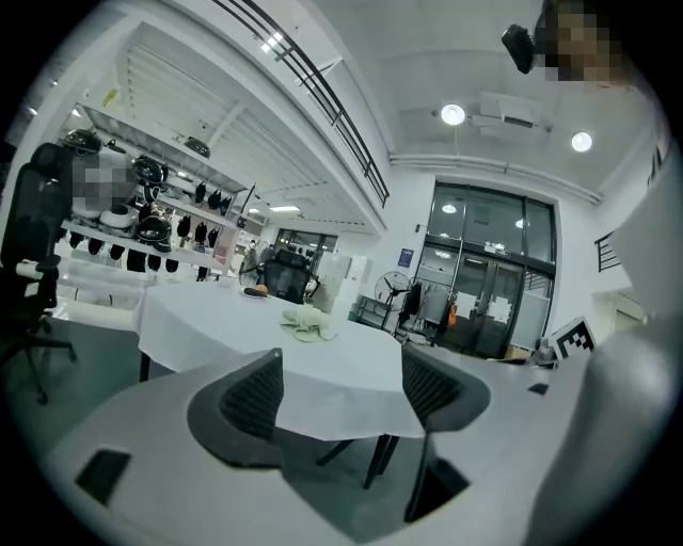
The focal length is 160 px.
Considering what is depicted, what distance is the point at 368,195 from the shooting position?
2872 millimetres

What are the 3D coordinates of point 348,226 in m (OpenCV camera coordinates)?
(0.187, -1.351, 4.655)

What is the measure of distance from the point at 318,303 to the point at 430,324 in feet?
9.229

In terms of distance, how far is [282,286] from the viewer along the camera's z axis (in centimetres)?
161.1

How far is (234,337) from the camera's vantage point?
1.307 feet

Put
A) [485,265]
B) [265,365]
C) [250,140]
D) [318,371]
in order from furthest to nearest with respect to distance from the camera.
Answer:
[485,265] > [250,140] > [318,371] > [265,365]

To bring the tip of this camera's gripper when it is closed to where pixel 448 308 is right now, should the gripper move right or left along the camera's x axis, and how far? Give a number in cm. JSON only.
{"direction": "right", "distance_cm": 231.5}

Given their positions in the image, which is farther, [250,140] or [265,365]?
[250,140]

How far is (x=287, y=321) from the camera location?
644 millimetres

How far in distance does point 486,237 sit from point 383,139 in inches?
143.51

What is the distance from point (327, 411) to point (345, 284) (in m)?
3.549

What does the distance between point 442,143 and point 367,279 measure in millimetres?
4492

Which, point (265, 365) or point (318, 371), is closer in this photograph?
point (265, 365)

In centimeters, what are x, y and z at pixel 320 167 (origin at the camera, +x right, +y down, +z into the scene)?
(-29.9, -145.9, 200.7)

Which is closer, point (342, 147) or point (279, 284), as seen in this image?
point (279, 284)

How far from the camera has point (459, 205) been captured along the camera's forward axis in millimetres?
3548

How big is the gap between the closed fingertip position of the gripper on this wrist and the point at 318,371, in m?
0.360

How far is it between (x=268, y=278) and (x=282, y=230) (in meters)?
4.595

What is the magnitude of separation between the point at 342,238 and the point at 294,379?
179.24 inches

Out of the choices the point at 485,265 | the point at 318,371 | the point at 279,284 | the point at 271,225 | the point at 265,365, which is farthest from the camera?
the point at 271,225

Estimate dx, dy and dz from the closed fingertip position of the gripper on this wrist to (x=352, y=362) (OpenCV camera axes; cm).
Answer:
(2.7, 24.9, 38.7)

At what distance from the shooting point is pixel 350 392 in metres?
0.364

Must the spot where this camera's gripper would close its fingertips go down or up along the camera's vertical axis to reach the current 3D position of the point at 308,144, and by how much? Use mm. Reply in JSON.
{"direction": "up", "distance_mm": 1593}

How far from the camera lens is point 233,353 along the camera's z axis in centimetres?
34.6

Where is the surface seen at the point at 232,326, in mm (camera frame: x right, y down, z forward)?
(-357, 179, 448)

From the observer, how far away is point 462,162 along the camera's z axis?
307.2 centimetres

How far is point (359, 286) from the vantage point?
3.761 m
